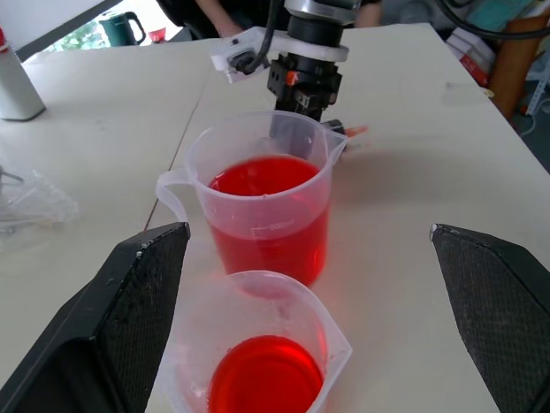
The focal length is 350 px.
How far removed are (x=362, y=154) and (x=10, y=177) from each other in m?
0.358

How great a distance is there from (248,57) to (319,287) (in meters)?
0.184

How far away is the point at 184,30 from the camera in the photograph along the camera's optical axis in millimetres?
1012

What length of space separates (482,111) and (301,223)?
0.337 m

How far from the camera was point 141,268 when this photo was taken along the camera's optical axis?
0.070 meters

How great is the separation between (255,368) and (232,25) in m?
0.915

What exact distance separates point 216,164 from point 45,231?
19.8 cm

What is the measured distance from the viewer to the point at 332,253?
283 mm

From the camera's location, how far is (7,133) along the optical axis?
18.45 inches

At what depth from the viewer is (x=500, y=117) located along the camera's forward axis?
1.337 ft

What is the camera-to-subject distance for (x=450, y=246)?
8.9cm

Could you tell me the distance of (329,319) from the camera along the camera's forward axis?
160mm

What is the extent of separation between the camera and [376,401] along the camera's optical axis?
0.204m

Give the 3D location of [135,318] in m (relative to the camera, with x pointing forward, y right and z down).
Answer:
(0.067, -0.027, 0.022)

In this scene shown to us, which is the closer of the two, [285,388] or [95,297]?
[95,297]

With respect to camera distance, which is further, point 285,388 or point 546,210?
point 546,210

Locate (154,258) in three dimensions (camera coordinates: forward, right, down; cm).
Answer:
(7.6, -2.6, 1.1)

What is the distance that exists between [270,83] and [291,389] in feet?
0.778

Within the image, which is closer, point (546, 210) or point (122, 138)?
point (546, 210)

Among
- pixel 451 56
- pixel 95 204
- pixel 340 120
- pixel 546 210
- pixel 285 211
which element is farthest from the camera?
pixel 451 56

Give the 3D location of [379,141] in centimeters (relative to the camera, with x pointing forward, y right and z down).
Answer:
(38.9, 11.7, -7.3)

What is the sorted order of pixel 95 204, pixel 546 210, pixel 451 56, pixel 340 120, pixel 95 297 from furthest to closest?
pixel 451 56, pixel 340 120, pixel 95 204, pixel 546 210, pixel 95 297

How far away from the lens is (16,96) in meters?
0.470
